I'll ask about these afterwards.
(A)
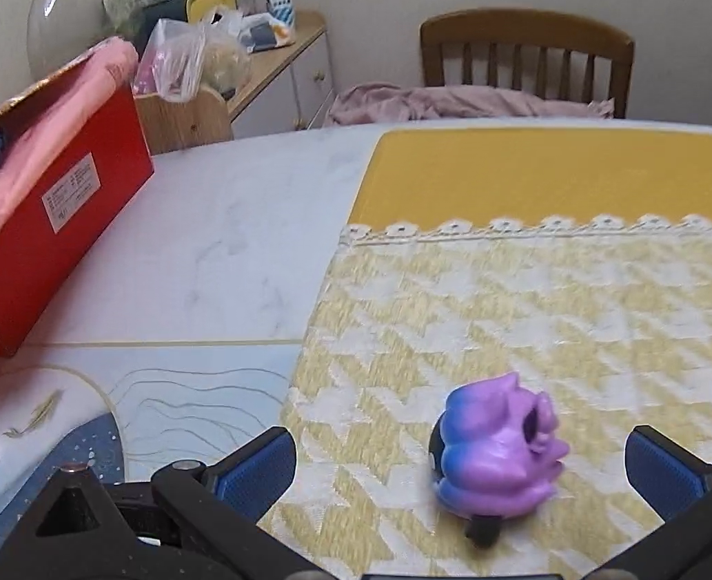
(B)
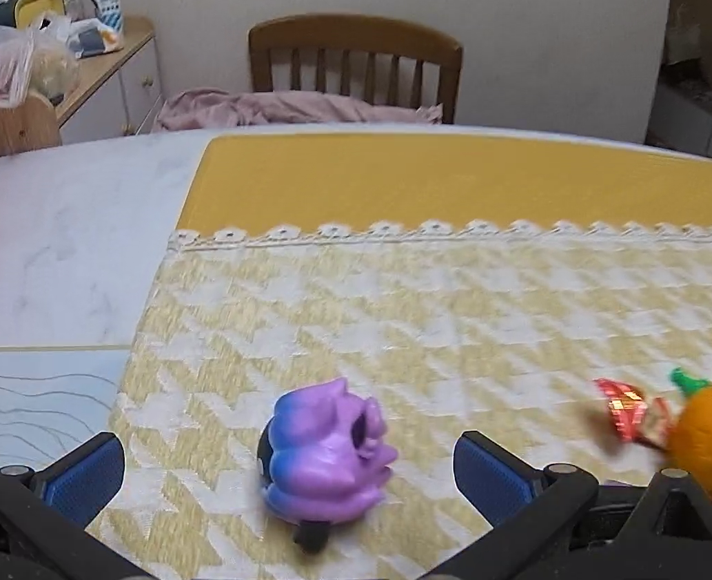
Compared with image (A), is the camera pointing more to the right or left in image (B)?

right

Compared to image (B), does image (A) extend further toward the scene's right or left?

left

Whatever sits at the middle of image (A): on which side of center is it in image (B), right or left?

left

